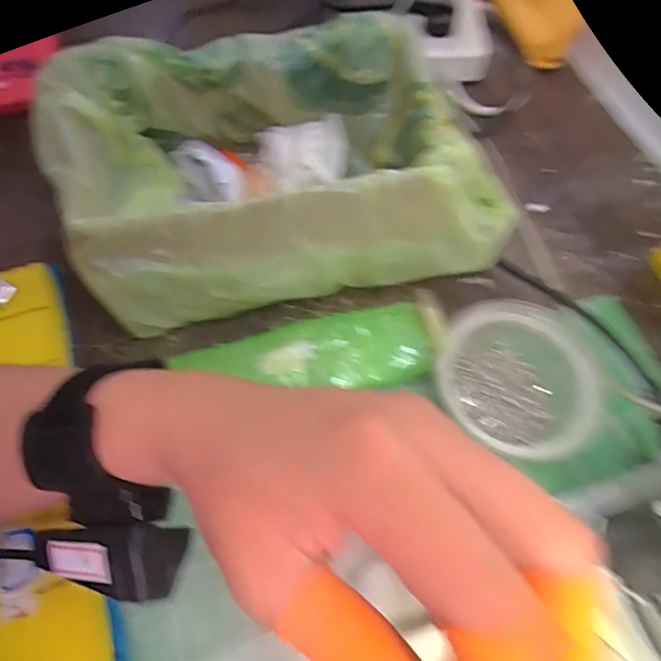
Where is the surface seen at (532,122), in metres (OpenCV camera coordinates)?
(0.191, -0.197, 0.455)

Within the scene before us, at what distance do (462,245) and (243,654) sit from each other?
28.3cm

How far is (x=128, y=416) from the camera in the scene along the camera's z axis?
18.1cm

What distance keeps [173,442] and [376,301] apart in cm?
21.6

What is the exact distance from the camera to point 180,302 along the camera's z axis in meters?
0.315

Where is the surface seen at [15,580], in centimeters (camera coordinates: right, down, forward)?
(-16.7, 13.2, 24.9)

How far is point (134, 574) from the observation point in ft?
0.613

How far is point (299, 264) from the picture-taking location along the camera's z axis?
31.8cm

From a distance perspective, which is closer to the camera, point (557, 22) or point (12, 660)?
point (12, 660)

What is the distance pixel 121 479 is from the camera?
0.650 ft

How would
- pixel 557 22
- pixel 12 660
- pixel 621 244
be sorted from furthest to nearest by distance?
pixel 557 22, pixel 621 244, pixel 12 660

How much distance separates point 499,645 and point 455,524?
1.02 inches

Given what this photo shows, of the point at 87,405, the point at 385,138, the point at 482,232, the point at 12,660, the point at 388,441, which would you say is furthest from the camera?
the point at 385,138

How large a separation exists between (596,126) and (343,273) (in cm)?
31.6

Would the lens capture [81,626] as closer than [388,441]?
No

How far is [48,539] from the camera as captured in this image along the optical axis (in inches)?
8.23

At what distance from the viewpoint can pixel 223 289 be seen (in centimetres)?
31.4

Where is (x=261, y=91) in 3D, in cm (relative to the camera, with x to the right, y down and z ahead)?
(-4.9, -16.8, 33.6)

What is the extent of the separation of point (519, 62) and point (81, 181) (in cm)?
43.3

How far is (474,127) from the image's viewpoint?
1.462 feet

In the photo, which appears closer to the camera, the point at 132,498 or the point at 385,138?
the point at 132,498

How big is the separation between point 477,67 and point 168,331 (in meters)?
0.391

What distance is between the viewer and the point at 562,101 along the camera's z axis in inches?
18.63
